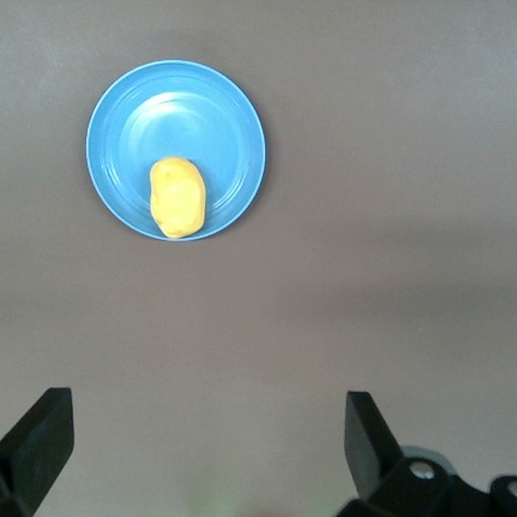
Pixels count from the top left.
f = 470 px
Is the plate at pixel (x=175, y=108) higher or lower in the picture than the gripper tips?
Higher
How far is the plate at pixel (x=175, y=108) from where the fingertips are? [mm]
418mm
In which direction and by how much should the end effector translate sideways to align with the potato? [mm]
Left 56mm
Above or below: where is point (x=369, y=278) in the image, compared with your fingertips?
Above
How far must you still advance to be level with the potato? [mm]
340mm
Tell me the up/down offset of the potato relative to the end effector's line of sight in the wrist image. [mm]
Up 64mm
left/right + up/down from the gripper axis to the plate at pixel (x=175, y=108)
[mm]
Left 63mm, up 155mm
